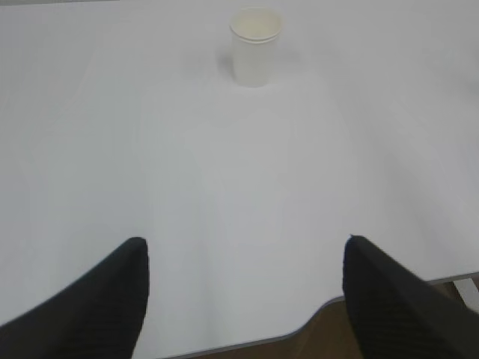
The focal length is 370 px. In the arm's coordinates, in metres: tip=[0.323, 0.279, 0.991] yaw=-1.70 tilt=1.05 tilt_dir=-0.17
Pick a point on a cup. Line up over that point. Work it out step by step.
Cup: pixel (255, 46)
Going straight down, the gripper lands: below the image
Gap right in the image ≈ 0.027 m
Gap up in the image ≈ 0.371 m
Image right, in the arm's axes = (cos(yaw), sin(yaw)) = (cos(-1.70), sin(-1.70)) = (-0.129, -0.992)
Image up, in the arm's axes = (-sin(yaw), cos(yaw)) = (0.992, -0.129)
Move = gap right × image right + gap up × image up = 0.027 × (-0.129, -0.992) + 0.371 × (0.992, -0.129) = (0.365, -0.075) m
New position = tip + move = (0.323, 0.279) + (0.365, -0.075) = (0.688, 0.204) m
Distance to move = √(0.365² + (-0.075)²) = 0.373 m
Lined up before moving (within 0.02 m)? 0.373 ≥ 0.02, so no
